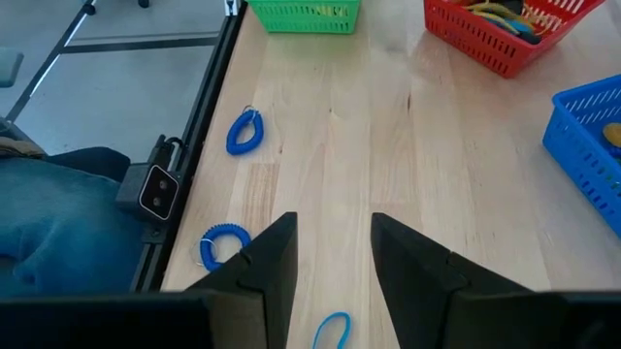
Is 20 centimetres more than the distance from the fingertips to the blue basket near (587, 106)? -> no
